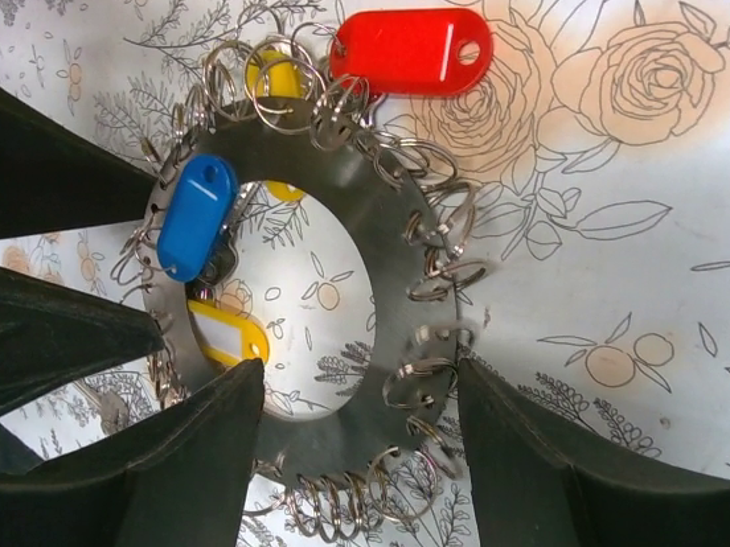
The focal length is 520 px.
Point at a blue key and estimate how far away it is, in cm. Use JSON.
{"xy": [206, 189], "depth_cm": 18.2}
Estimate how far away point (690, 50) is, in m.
0.110
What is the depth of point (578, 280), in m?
0.131
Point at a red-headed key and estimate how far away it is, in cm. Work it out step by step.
Location: (406, 50)
Opposite edges: (411, 9), (411, 94)
Span in the image = 94 - 9 = 85 px
True span: about 2.2 cm
Distance from the camera = focal length * true span / span in the image = 520 * 2.2 / 85 = 13.5 cm
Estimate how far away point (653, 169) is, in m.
0.118
